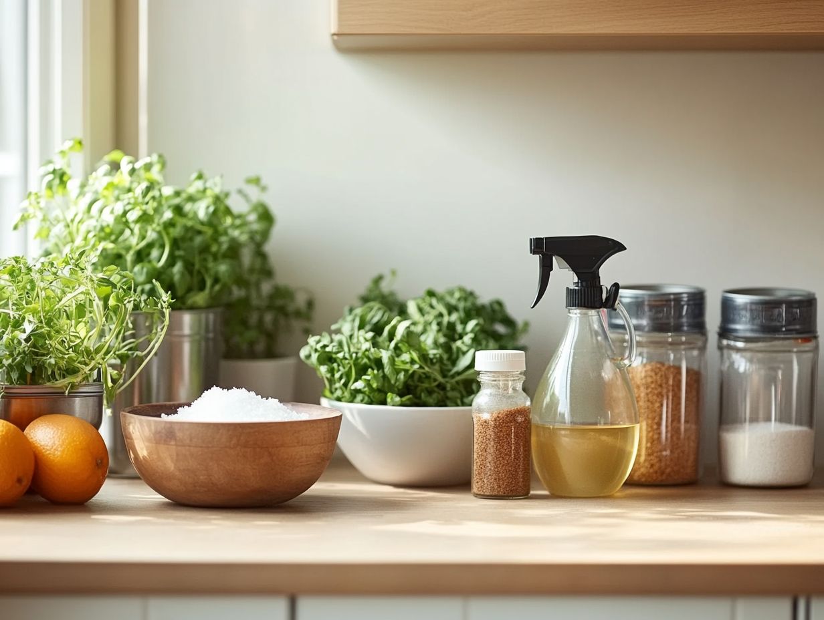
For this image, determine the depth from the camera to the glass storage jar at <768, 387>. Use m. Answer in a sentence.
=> Along the camera's viewing axis, the glass storage jar at <768, 387> is 1.523 metres out.
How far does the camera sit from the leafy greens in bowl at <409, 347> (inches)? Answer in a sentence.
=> The leafy greens in bowl at <409, 347> sits 58.1 inches from the camera.
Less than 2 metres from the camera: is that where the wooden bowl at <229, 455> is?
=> Yes
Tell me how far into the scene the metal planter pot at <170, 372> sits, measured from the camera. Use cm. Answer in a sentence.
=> From the lens, the metal planter pot at <170, 372> is about 153.2 centimetres away.
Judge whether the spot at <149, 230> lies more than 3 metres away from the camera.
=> No
